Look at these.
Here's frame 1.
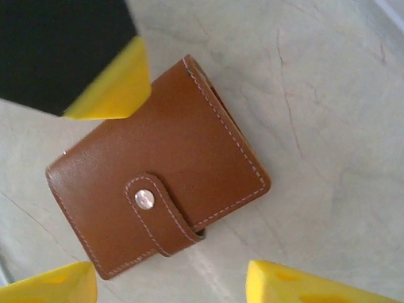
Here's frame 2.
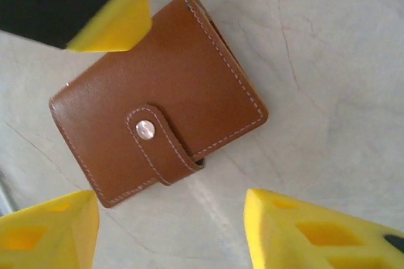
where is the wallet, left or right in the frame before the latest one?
left

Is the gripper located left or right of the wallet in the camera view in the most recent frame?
right

